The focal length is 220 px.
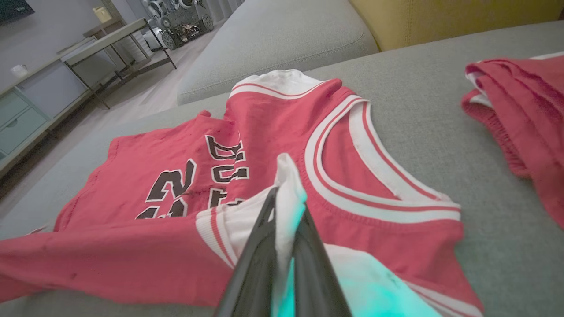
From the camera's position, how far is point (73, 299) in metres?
0.197

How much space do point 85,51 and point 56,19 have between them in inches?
42.46

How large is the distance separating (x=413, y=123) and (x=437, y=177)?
0.063 metres

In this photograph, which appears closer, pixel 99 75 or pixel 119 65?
pixel 99 75

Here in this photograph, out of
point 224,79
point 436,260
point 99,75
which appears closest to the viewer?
point 436,260

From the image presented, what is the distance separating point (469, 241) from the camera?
0.419 ft

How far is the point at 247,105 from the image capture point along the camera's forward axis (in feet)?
0.811

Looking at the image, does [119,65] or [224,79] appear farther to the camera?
[119,65]

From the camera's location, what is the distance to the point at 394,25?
43.9 cm

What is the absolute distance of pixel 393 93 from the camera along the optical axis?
0.232 m

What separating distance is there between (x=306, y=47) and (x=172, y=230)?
20.60 inches

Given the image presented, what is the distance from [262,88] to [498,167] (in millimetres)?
239

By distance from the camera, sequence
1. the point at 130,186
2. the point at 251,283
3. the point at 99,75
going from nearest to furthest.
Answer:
1. the point at 251,283
2. the point at 130,186
3. the point at 99,75

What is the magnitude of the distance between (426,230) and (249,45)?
0.627 meters

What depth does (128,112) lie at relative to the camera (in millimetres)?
1680

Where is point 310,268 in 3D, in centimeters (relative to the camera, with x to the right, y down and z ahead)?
(0.8, 2.6, 6.1)

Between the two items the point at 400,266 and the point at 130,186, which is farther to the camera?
the point at 130,186

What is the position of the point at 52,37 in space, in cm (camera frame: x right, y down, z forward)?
(-226.5, -136.7, 198.2)

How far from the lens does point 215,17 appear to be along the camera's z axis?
313.7 centimetres

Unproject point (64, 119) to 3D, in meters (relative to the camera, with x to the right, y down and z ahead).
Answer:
(-2.111, -0.555, 2.023)

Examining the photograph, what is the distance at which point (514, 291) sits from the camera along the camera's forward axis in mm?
108

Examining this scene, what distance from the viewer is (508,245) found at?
121 mm

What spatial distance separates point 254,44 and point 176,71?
183.7 centimetres
